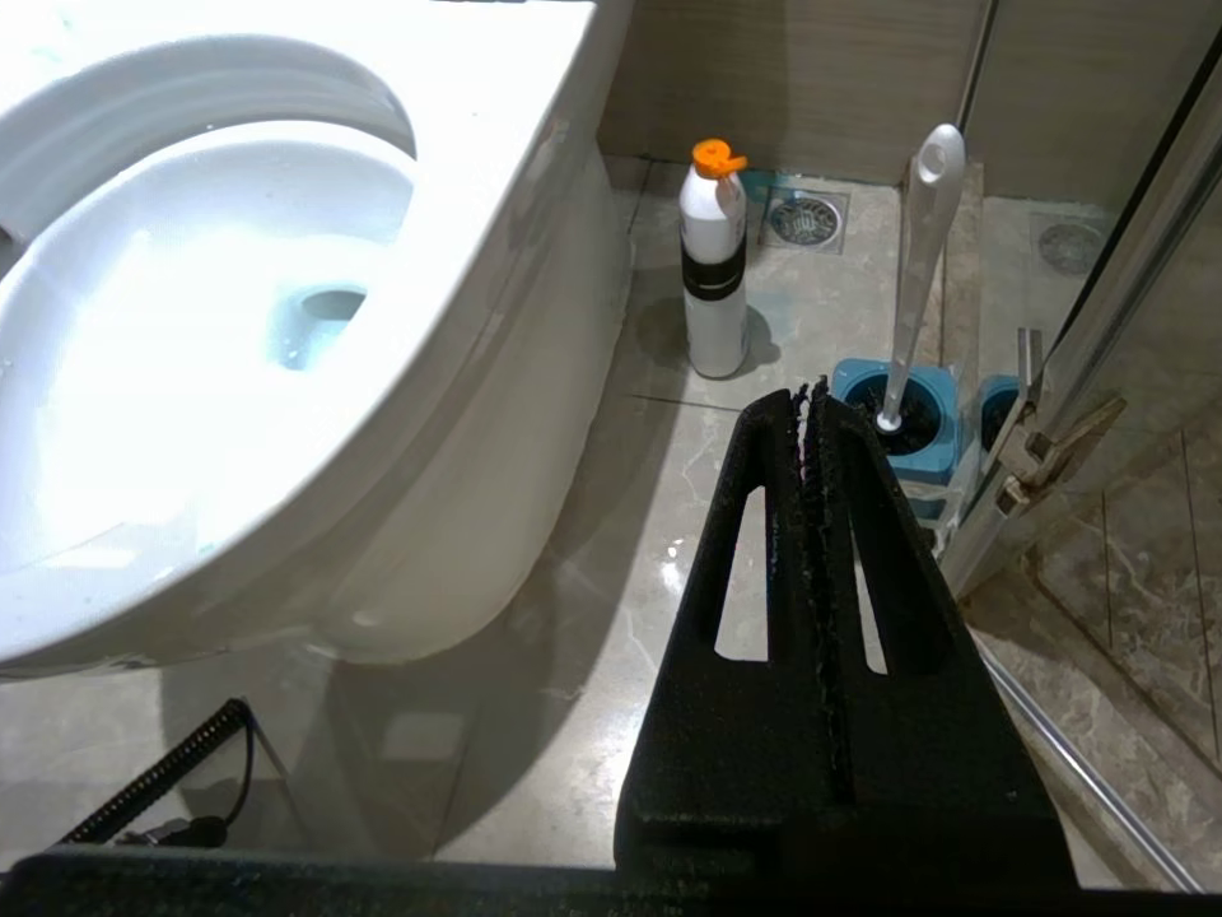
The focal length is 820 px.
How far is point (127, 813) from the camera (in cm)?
66.7
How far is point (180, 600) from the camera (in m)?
0.346
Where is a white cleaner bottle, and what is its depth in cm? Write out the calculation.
Position in the image: (710, 192)
Opposite edges: (682, 258), (745, 258)
Size in the image = 745 - 682 = 63 px
Real size ≈ 5.7 cm
Depth = focal length * real size / size in the image = 820 * 5.7 / 63 = 74.2 cm
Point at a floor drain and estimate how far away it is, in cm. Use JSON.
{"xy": [1067, 243], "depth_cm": 95.9}
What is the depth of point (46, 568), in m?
0.338
